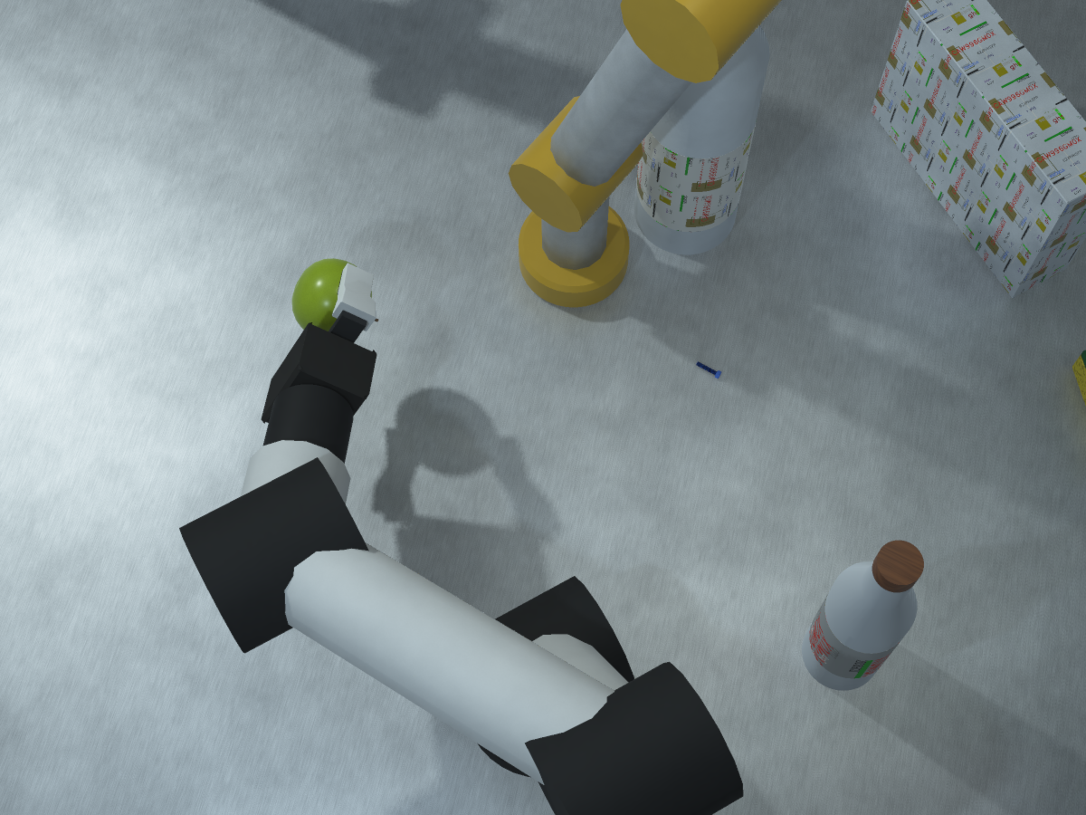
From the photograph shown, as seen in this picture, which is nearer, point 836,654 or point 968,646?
point 836,654

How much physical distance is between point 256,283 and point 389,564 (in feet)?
1.416

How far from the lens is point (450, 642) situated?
97.5 cm

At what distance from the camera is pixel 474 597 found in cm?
126.0

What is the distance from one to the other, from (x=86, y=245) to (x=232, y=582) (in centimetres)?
49.6

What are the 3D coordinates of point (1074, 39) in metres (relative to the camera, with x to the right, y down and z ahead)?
(0.481, -0.333, 1.459)

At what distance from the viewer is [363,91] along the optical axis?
1.441 metres

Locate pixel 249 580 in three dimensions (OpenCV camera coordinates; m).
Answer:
(-0.183, 0.107, 1.003)

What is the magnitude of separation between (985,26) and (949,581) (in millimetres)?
438

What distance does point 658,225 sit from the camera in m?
1.346

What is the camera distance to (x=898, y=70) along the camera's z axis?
53.13 inches

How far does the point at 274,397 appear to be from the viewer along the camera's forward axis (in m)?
1.148

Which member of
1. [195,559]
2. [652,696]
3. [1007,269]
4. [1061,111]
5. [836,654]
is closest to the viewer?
[652,696]

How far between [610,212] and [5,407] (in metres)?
0.524

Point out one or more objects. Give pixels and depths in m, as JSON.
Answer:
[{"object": "bottle", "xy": [863, 618], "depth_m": 1.086}]

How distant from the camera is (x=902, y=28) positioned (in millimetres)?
1310

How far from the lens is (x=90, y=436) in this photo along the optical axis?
131.4cm

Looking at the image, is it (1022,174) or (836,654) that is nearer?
(836,654)
